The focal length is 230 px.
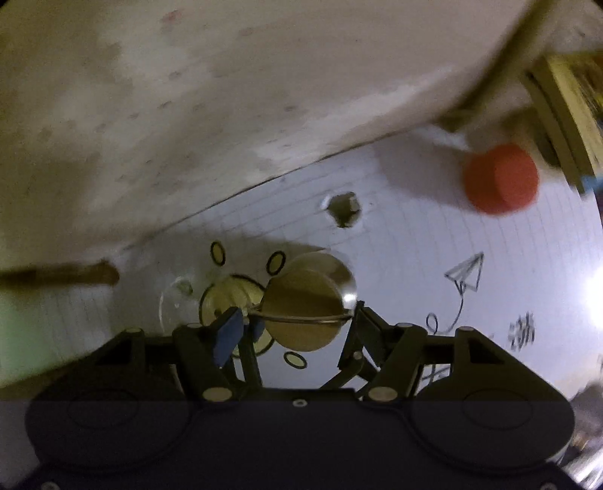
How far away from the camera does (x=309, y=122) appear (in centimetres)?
17.9

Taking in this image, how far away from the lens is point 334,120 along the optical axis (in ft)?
0.621

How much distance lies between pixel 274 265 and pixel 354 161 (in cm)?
17.4

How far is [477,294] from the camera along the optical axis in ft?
0.839

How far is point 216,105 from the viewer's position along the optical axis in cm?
11.3

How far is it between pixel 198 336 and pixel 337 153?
0.278m

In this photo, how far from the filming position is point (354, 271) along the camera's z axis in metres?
0.305

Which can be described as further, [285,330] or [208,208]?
[208,208]

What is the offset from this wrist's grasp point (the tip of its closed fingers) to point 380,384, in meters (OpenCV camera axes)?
(0.022, 0.002, -0.069)

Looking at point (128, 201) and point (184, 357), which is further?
point (128, 201)

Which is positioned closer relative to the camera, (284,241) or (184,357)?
(184,357)

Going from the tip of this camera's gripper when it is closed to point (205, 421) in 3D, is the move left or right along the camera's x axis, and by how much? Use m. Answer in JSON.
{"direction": "left", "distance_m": 0.025}

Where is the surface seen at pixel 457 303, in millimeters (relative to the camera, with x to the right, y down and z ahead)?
(208, 66, 265)

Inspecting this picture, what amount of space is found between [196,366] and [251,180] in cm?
26.0

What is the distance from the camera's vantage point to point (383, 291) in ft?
0.970

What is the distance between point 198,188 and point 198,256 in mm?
136

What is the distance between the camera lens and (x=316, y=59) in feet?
0.328

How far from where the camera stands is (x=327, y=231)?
12.05 inches

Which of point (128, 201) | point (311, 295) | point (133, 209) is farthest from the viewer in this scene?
point (133, 209)

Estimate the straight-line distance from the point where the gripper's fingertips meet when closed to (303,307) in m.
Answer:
0.007

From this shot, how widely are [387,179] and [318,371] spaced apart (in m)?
0.285

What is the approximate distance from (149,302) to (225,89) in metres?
0.395

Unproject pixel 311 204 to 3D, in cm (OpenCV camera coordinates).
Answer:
(1.3, -6.5, 30.6)

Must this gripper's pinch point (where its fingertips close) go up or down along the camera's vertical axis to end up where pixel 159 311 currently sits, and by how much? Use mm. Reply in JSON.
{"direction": "down", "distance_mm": 65}

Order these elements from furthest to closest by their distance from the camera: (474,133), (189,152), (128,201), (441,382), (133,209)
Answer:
1. (474,133)
2. (133,209)
3. (128,201)
4. (189,152)
5. (441,382)

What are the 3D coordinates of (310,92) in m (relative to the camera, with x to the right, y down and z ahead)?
(0.006, -0.108, 0.133)

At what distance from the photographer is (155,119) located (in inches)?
3.86
